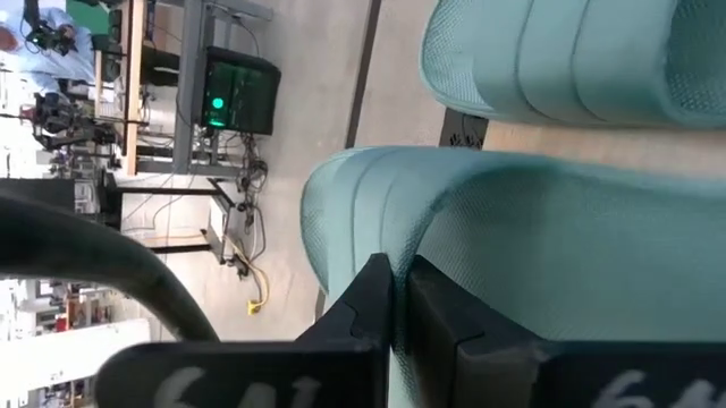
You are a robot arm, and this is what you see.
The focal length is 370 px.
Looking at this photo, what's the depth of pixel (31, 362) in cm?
396
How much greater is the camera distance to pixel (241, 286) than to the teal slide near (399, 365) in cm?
300
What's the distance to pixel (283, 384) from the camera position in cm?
3
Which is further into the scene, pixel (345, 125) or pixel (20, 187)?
pixel (20, 187)
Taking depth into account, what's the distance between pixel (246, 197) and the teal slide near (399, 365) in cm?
304
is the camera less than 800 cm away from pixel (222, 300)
Yes
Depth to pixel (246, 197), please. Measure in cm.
297
